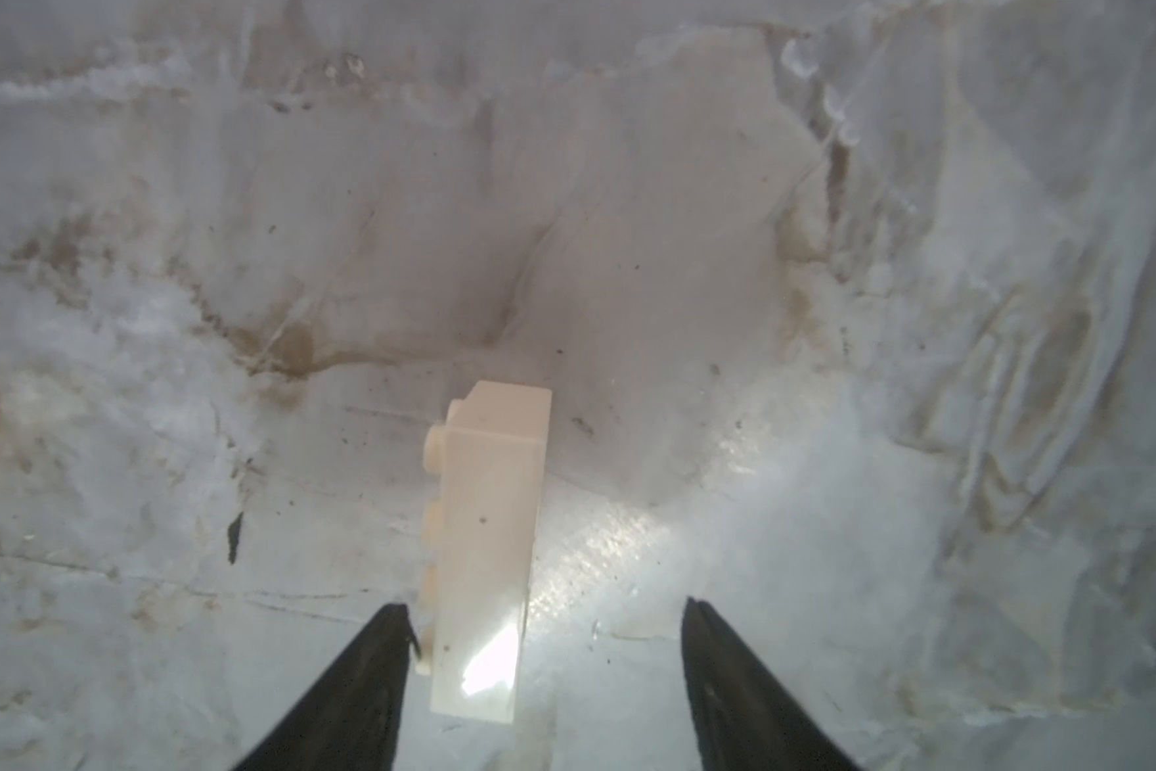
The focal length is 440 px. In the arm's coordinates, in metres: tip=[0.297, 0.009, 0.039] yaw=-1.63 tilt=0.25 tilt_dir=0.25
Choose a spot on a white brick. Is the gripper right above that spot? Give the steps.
White brick: pixel (484, 548)
Where the gripper would land: (559, 545)
Gap right in the image ~ -0.014 m
Gap up in the image ~ 0.019 m
Image right, in the arm's axes = (cos(yaw), sin(yaw)) = (cos(-1.63), sin(-1.63)) = (-0.059, -0.998)
Image up, in the arm's axes = (-sin(yaw), cos(yaw)) = (0.998, -0.059)
Move = gap right * image right + gap up * image up = -0.014 * (-0.059, -0.998) + 0.019 * (0.998, -0.059) = (0.020, 0.013) m
New position = tip + move = (0.297, 0.009) + (0.020, 0.013) = (0.317, 0.022) m
Length of the move = sqrt(0.020**2 + 0.013**2) = 0.024 m
Lined up (within 0.02 m)? 0.024 >= 0.02, so no
